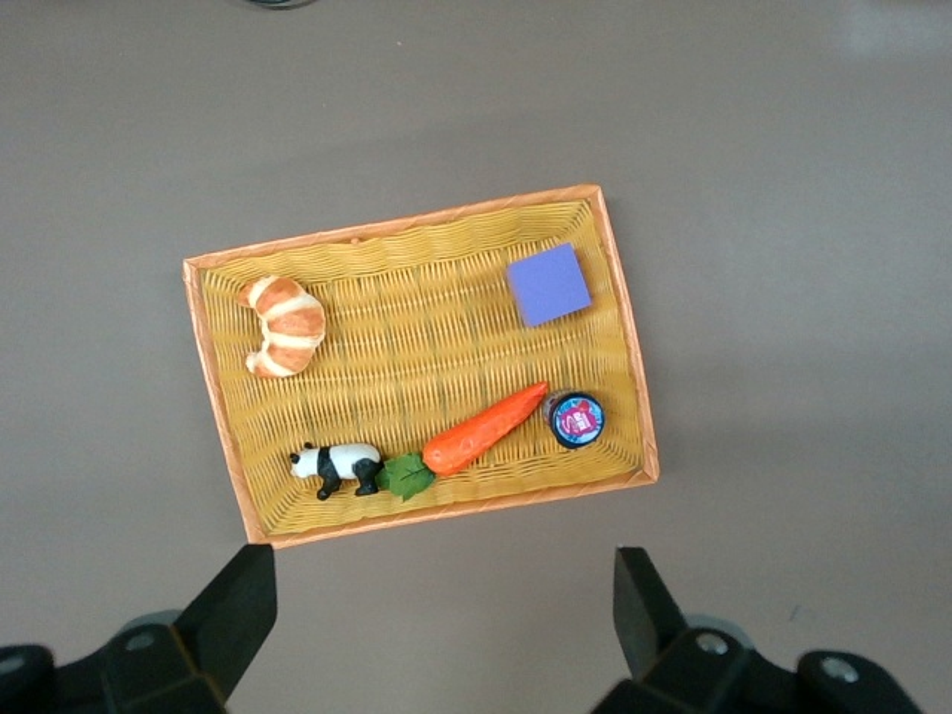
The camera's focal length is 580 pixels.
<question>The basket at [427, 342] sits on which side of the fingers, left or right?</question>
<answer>Left</answer>
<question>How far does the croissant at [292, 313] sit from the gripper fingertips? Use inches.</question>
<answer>16.8 in</answer>
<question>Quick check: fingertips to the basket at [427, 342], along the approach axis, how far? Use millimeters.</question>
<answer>430 mm</answer>
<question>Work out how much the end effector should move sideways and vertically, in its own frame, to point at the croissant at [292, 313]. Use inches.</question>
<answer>Left: 6.6 in, up: 3.0 in</answer>
